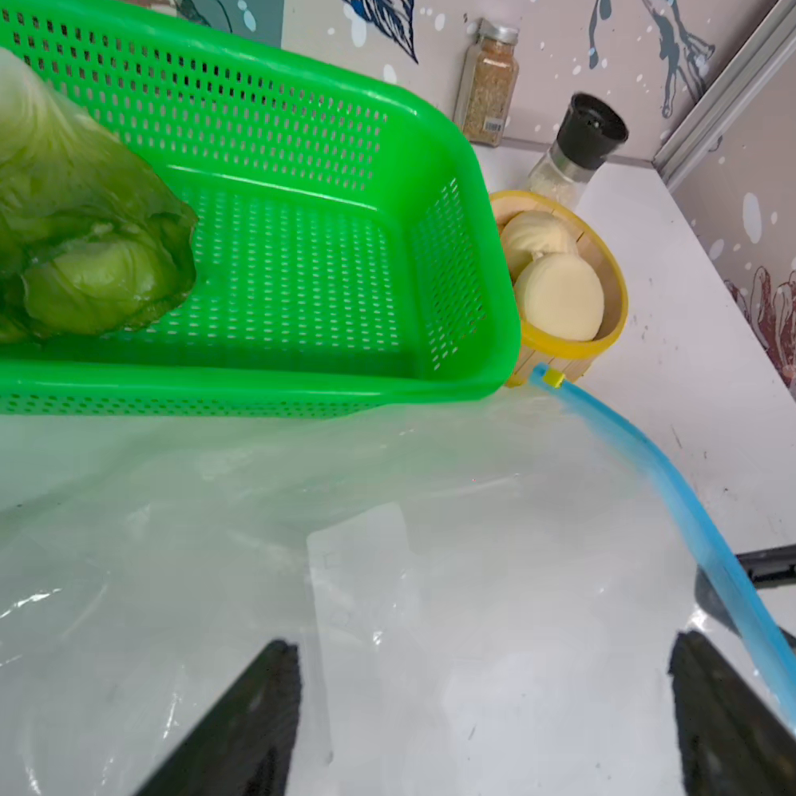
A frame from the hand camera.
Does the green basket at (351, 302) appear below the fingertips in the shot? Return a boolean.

false

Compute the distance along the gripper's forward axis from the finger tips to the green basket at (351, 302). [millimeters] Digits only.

337

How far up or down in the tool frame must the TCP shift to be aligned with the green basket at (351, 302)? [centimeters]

7.1 down

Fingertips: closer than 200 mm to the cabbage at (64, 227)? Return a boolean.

false

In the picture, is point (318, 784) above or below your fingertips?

below

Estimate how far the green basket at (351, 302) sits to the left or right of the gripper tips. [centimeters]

10.1 left

